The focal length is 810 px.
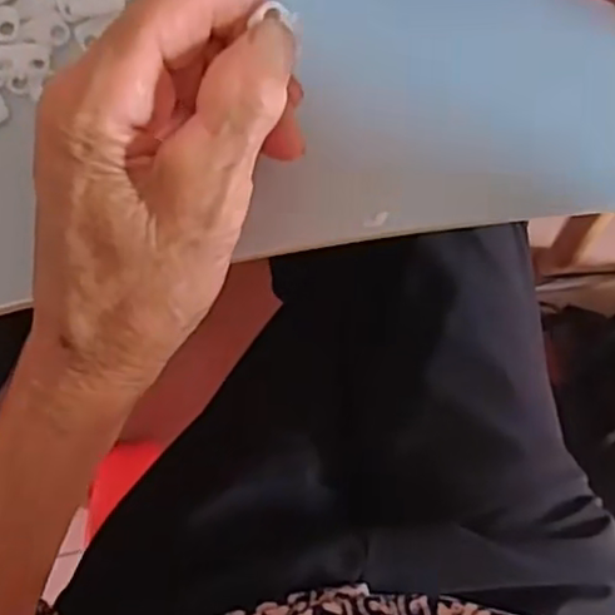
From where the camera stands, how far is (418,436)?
433 mm

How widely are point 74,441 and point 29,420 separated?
1.4 cm

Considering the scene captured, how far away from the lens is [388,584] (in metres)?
0.39

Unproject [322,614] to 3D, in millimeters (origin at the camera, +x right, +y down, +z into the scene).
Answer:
(6, 133, 357)

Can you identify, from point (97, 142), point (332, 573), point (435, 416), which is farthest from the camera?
point (435, 416)

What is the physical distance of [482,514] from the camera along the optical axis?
1.401ft

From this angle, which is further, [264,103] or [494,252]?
[494,252]

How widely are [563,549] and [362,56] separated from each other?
0.28 m

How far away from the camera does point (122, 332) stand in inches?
8.53

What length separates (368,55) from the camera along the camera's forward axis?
278mm

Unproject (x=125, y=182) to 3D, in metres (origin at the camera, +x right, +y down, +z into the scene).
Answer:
(-0.047, -0.032, 0.206)

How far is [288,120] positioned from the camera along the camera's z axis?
242mm

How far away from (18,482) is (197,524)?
192mm

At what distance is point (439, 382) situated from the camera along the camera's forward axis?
0.43m

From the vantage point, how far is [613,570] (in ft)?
1.39

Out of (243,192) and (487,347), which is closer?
(243,192)

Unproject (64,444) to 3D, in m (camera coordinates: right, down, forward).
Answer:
(-0.069, 0.039, 0.228)

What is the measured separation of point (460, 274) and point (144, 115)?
10.42 inches

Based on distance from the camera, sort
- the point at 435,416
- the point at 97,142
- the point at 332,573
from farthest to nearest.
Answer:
1. the point at 435,416
2. the point at 332,573
3. the point at 97,142

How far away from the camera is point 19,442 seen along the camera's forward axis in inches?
9.09

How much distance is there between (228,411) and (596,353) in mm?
358

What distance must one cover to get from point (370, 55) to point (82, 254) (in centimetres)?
12.9

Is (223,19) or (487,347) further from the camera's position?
(487,347)
